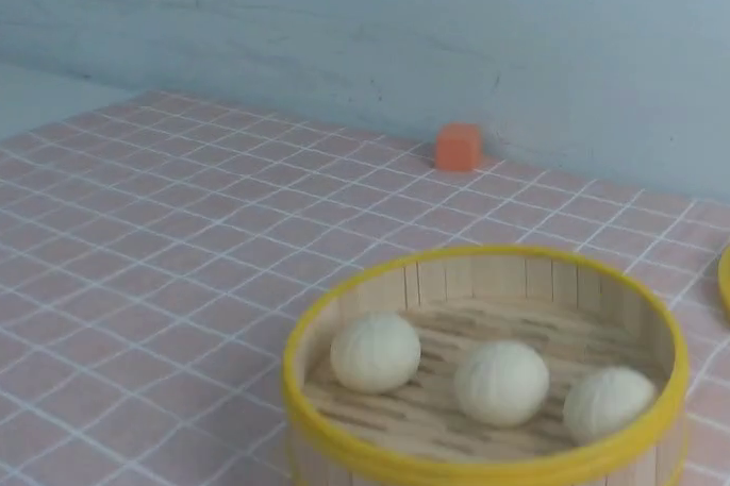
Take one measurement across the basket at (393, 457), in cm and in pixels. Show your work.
Physical size ≈ 21.6 cm
Opposite edges: (283, 380), (689, 380)
Apparent size = 689 − 283 = 406 px
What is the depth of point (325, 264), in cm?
77.9
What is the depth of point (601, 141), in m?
0.868
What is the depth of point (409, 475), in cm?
45.3
